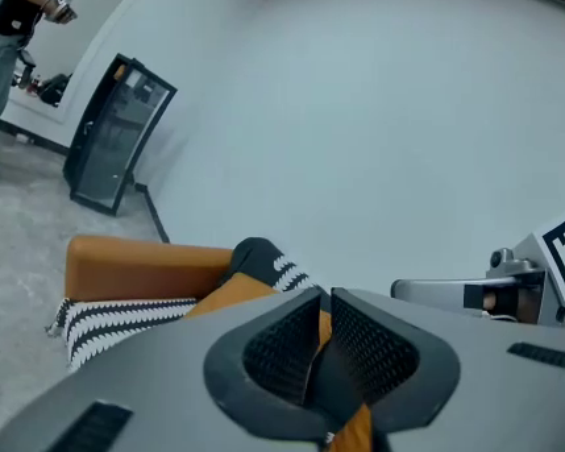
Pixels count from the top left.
Which would the camera see as farther away: the point at (477, 208) or the point at (188, 112)?
point at (188, 112)
Estimate the camera's range to the point at (360, 77). Give it in inches. Just the number.
29.5
how about the point at (357, 245), is it farther than 60in from the camera
Write 1 for yes and 0 for no.
0
